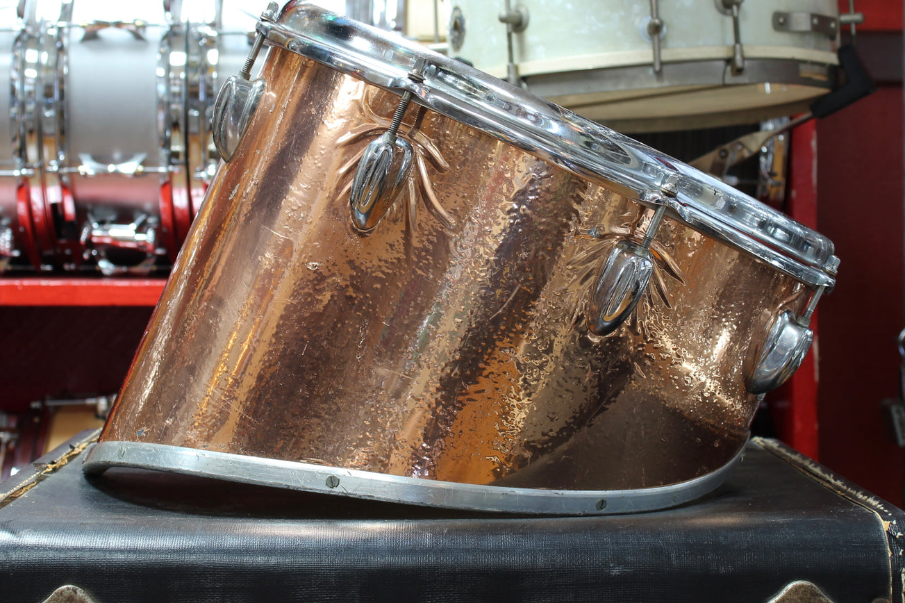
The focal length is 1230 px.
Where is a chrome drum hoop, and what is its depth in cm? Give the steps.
Location: (399, 485)
Edge pixels: (83, 460), (710, 490)
Apparent span = √((710 − 83)² + (490 − 460)²) = 628 px
Real span ≈ 37.6 cm
Depth = focal length × real span ÷ apparent span = 1230 × 37.6 ÷ 628 = 73.6 cm
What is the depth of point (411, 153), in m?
0.72
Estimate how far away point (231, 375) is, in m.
0.74
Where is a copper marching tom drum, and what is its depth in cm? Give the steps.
Location: (458, 298)
Edge pixels: (176, 267), (808, 334)
Apparent span = √((808 − 176)² + (334 − 267)²) = 636 px
Real span ≈ 37.9 cm
Depth = focal length × real span ÷ apparent span = 1230 × 37.9 ÷ 636 = 73.3 cm
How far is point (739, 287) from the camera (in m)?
0.75
